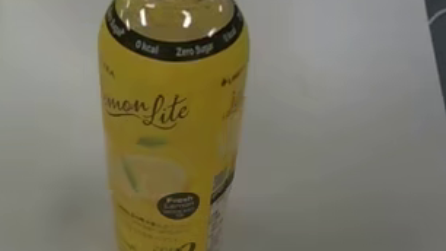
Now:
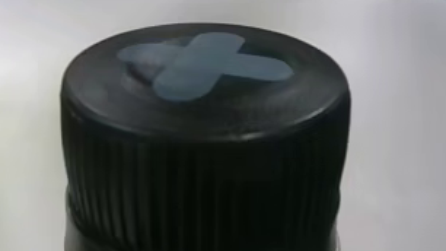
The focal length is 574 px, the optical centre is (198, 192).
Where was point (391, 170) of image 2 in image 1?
out of view
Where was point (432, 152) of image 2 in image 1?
out of view
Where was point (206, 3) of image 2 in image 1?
out of view
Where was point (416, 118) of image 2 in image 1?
out of view
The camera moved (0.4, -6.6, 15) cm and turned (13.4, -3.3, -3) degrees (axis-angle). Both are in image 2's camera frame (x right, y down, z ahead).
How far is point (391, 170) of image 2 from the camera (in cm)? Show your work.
Match in image 1: out of view, so can't triangulate
Depth ≈ 45.2 cm
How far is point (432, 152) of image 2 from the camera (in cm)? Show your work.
Match in image 1: out of view, so can't triangulate
Depth ≈ 47.4 cm
